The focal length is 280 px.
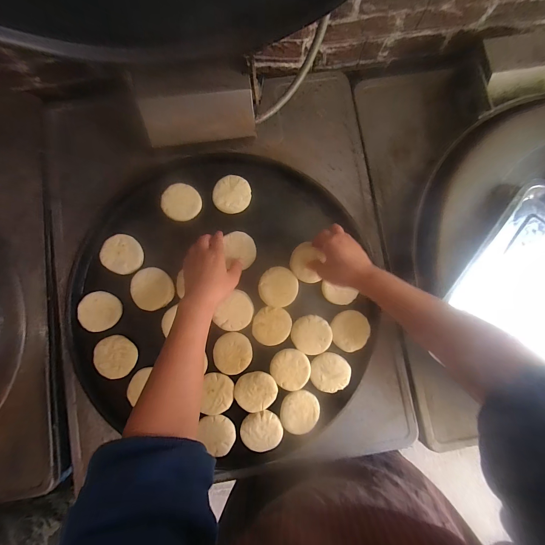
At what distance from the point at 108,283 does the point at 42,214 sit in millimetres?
216

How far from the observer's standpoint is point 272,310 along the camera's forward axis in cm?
49.3

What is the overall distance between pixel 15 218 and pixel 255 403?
0.560m

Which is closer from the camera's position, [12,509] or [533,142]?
[533,142]

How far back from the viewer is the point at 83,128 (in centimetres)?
53.4

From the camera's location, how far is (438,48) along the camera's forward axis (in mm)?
587

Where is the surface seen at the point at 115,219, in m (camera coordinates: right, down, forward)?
(-0.294, -0.099, 0.516)

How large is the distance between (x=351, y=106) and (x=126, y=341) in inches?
25.04

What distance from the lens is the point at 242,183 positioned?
50.9cm

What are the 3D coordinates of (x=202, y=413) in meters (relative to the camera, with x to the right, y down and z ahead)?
(-0.118, 0.238, 0.466)

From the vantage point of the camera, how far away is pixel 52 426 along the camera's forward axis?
19.61 inches

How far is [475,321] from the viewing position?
29.9cm

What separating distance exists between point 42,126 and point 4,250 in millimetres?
264

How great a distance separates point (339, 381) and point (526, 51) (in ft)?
2.244

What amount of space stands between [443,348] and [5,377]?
0.698 m

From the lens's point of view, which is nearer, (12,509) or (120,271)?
(120,271)

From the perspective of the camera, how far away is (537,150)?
1.492 ft

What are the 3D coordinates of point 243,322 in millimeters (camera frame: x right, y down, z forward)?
(-50, 86, 473)

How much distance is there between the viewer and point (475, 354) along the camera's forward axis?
300mm

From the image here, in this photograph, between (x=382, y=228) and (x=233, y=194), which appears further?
(x=382, y=228)

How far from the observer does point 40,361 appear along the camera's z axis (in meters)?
0.505
